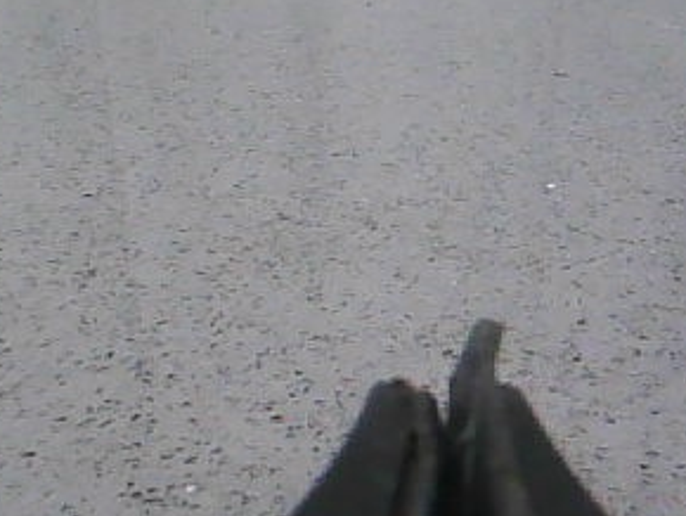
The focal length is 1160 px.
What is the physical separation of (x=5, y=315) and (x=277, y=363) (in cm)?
7.8

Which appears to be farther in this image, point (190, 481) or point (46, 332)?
point (46, 332)

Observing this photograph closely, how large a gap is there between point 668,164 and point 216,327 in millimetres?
192

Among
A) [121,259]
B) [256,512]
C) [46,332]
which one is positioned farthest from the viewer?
[121,259]

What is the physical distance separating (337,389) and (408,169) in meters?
0.14

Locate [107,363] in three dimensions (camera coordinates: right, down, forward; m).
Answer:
(-0.058, 0.026, 0.300)

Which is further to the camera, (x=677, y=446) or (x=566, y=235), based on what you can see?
(x=566, y=235)

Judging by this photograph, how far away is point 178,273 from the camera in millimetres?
343

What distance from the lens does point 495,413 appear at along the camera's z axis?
0.365ft

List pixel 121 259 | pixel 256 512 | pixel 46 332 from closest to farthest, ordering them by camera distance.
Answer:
1. pixel 256 512
2. pixel 46 332
3. pixel 121 259

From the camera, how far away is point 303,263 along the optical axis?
348 mm

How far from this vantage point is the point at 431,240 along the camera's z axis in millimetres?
362

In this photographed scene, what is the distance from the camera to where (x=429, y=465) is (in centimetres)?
11.2

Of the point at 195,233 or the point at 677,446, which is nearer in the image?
the point at 677,446

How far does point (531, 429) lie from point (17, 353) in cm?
22.0

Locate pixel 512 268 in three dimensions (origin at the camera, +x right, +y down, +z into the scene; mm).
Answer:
(50, 3, 343)

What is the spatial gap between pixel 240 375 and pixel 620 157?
196 mm

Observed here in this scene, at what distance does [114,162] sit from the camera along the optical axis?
422mm

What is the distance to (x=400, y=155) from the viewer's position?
0.43m

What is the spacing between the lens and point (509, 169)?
41.3 centimetres

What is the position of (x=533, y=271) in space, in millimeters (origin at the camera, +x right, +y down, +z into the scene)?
(57, 4, 341)

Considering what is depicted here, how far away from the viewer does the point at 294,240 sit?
1.190ft

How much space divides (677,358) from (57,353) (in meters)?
0.16
